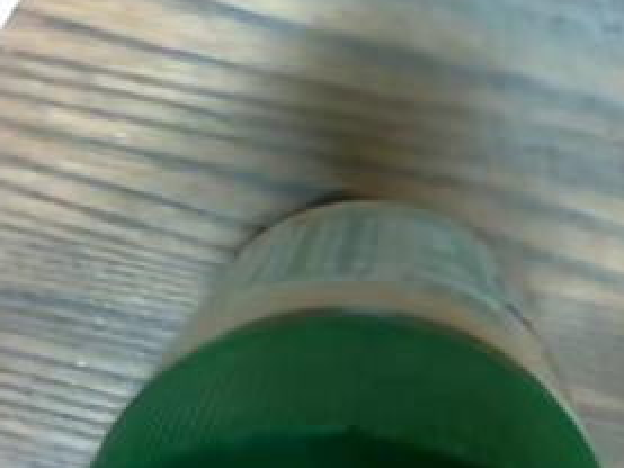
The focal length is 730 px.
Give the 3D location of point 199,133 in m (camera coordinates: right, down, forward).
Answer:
(-0.022, -0.020, 0.150)

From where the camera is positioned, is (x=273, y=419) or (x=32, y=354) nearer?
(x=273, y=419)

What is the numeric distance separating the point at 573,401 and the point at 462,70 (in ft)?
0.237

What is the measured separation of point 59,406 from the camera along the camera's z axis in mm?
165

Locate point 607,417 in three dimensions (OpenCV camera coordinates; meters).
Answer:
(0.063, 0.039, 0.149)

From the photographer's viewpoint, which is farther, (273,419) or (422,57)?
(422,57)

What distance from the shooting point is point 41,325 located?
16.2 centimetres

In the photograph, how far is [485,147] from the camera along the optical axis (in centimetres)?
14.3

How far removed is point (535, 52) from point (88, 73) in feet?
0.290

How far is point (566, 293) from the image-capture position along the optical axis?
14.6 centimetres

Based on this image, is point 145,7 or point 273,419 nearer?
point 273,419

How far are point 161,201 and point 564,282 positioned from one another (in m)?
0.084

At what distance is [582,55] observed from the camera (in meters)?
0.137

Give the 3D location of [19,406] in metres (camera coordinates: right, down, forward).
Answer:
(-0.064, 0.038, 0.166)

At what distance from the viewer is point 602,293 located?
145 millimetres

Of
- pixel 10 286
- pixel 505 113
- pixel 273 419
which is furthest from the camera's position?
pixel 10 286

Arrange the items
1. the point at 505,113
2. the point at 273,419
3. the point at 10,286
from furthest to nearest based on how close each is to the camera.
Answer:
the point at 10,286
the point at 505,113
the point at 273,419

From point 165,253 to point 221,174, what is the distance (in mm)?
21

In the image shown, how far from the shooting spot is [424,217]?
14.5 centimetres

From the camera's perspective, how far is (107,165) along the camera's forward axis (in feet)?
0.505

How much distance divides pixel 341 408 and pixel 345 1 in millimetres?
102

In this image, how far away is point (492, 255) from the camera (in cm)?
14.6
